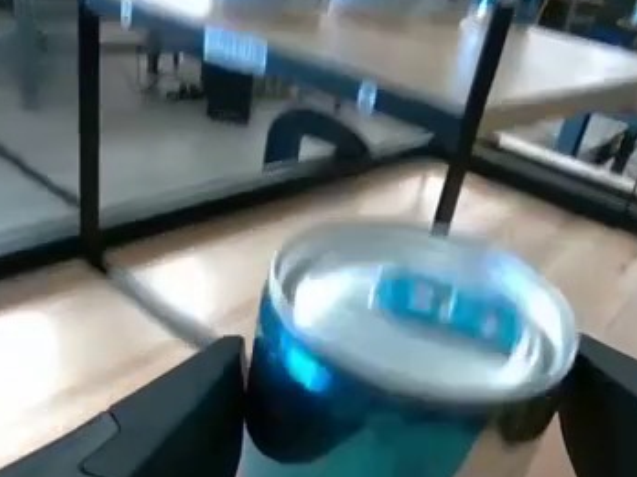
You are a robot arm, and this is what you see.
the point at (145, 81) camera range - 406.1 cm
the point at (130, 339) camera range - 28.7 cm
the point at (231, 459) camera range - 9.2 cm
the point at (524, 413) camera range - 8.0 cm
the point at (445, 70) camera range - 23.1 cm
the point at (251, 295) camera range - 33.9 cm
